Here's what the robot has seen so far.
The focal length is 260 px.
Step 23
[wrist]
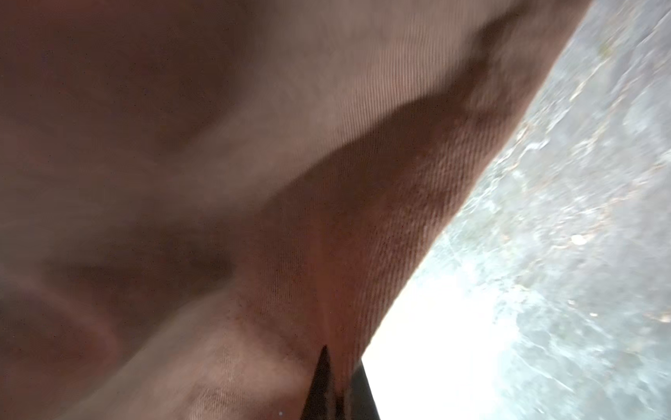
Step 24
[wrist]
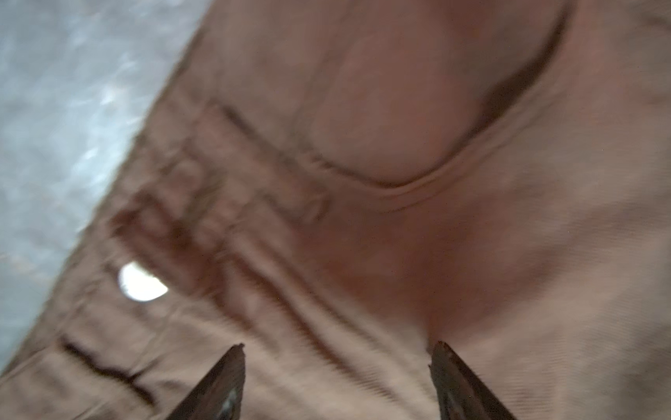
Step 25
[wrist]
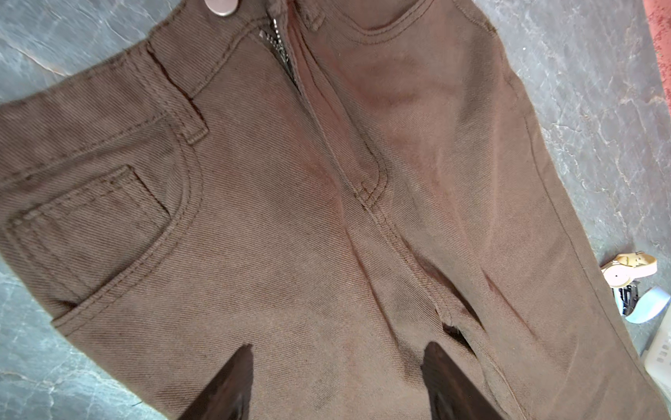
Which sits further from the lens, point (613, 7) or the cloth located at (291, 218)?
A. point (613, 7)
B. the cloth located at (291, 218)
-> A.
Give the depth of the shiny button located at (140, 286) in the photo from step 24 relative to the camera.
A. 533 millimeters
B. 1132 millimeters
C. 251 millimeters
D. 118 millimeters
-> D.
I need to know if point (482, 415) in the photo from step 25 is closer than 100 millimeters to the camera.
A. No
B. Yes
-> B.
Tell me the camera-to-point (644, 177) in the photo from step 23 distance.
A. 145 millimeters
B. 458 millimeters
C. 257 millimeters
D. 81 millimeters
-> A.
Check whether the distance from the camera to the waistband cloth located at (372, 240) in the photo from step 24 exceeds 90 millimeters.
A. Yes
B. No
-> A.
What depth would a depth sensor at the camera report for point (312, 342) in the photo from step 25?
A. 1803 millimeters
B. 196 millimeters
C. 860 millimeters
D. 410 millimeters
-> B.
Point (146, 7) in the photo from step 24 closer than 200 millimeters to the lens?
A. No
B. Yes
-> B.
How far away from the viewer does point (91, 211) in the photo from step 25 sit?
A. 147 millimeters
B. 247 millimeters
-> A.
